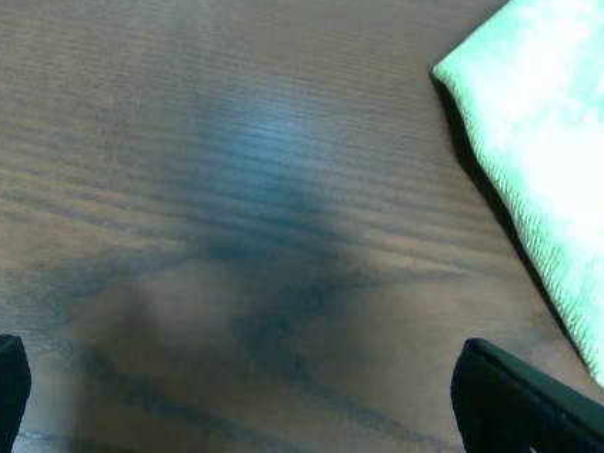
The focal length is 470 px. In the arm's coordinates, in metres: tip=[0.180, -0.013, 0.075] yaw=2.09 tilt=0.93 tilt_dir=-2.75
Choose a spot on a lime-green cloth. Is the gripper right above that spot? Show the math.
Lime-green cloth: at (564, 79)
Spot straight below the gripper: (192, 390)
Offset right in the image ≈ 0.203 m
Offset up in the image ≈ 0.167 m
Image right, in the arm's axes = (cos(yaw), sin(yaw)) = (cos(2.09), sin(2.09)) = (-0.496, 0.868)
Image up, in the arm's axes = (-sin(yaw), cos(yaw)) = (-0.868, -0.496)
Move = offset right × image right + offset up × image up = 0.203 × (-0.496, 0.868) + 0.167 × (-0.868, -0.496) = (-0.246, 0.093) m
Target = tip + move = (0.180, -0.013) + (-0.246, 0.093) = (-0.066, 0.080) m
Length of the move = √((-0.246)² + 0.093²) = 0.263 m
Lined up (within 0.02 m)? 0.263 ≥ 0.02, so no
